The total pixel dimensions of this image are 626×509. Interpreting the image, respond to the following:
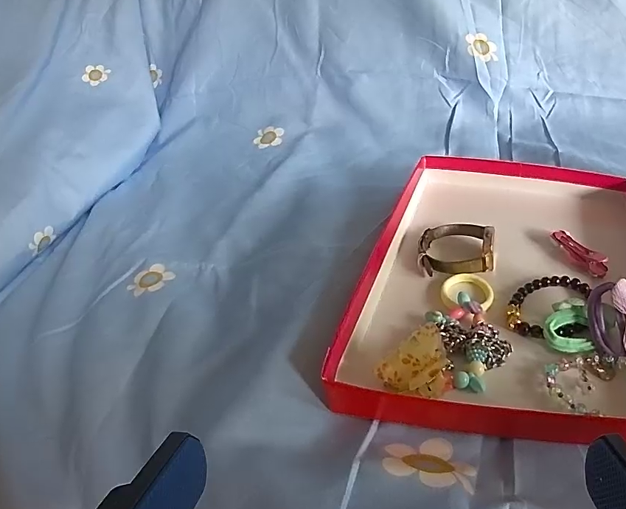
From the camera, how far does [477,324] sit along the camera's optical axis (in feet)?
0.862

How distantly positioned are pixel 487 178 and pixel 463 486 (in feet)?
1.038

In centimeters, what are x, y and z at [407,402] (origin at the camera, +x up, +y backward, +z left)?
(-7.2, -21.0, -4.5)

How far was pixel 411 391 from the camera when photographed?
23.3 cm

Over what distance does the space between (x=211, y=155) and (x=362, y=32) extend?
281 millimetres

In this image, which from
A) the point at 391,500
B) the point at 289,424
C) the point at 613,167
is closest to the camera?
the point at 391,500

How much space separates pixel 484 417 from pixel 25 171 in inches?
24.93

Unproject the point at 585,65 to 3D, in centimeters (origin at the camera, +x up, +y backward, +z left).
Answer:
(28.6, -52.6, -37.1)

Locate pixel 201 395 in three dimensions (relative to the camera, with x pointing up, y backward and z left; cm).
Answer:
(-8.9, -27.9, 7.5)

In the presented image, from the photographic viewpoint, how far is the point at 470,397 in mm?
229

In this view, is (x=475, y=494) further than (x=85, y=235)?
No

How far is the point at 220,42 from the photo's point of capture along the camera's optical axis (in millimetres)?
699

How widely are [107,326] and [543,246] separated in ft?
1.238

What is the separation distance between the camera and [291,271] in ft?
1.187

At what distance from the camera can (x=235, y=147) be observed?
2.154 feet

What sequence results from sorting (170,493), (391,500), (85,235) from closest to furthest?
(170,493), (391,500), (85,235)

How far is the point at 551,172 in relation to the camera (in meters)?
0.387

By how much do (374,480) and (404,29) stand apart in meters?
0.593

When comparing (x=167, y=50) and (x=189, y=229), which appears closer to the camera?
(x=189, y=229)

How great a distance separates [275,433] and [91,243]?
0.403 m

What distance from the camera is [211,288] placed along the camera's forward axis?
0.390m

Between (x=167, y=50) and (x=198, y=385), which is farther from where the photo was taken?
(x=167, y=50)

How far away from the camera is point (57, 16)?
2.121 feet
